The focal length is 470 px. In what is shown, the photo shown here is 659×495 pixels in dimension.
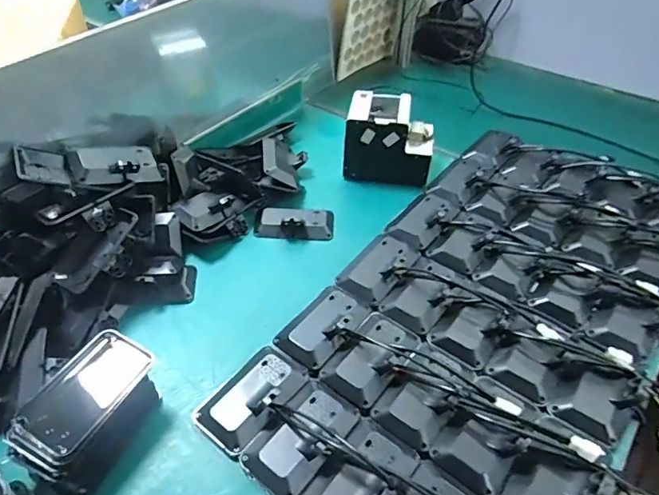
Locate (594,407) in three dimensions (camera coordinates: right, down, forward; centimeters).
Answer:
(36.0, 22.0, 66.1)

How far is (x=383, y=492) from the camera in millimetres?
547

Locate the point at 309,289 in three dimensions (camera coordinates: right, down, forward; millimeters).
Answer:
(-37, 76, 825)

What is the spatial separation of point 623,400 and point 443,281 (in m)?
0.287

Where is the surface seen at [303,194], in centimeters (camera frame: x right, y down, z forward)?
(-6.0, -11.3, 103.2)

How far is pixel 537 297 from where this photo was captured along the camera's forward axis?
0.805 m

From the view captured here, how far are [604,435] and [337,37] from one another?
1.121 metres

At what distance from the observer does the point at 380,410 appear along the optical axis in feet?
2.144

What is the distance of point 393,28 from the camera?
1.466 m

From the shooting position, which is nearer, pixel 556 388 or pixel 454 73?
pixel 556 388

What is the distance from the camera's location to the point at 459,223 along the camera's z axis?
93.0 centimetres

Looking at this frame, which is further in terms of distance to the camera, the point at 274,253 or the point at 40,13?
the point at 40,13

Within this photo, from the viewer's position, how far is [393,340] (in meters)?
0.723

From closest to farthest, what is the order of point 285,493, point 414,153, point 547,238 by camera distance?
point 285,493
point 547,238
point 414,153

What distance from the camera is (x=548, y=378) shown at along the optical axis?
26.94 inches

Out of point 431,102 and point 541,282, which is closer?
point 541,282

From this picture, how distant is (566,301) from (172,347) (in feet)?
2.102

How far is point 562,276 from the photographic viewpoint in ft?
2.712

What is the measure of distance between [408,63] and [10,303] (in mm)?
1274

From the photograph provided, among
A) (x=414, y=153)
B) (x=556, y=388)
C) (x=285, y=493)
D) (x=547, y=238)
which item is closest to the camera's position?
(x=285, y=493)

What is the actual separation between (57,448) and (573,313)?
76.6cm

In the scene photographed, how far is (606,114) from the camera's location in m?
1.334

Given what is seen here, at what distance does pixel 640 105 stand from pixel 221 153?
3.461 ft
